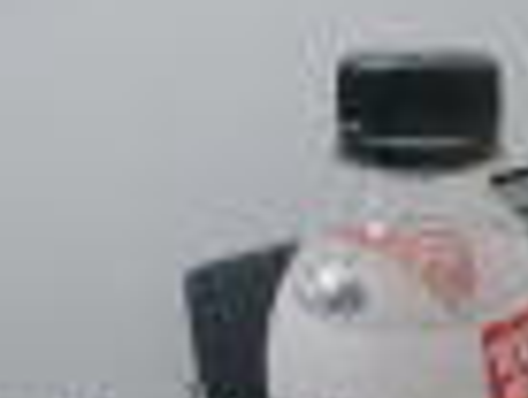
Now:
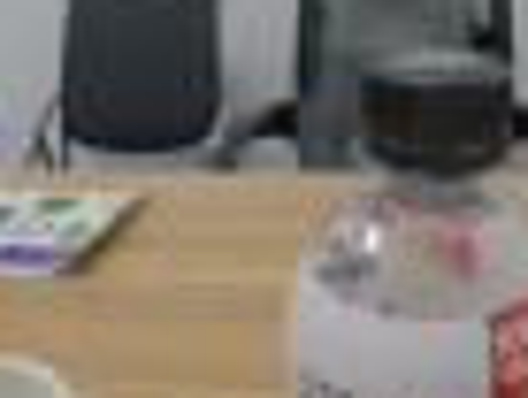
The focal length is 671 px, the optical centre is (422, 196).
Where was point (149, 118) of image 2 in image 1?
hidden
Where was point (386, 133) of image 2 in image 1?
moved
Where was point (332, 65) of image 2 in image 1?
hidden
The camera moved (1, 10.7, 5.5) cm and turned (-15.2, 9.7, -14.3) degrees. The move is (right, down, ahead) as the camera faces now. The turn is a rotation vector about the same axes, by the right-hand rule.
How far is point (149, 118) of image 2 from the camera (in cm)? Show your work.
In image 1: hidden, so can't triangulate
Depth by eye ≈ 135.3 cm
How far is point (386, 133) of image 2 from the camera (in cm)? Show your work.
In image 1: it moved, so can't triangulate
Depth by eye ≈ 12.6 cm
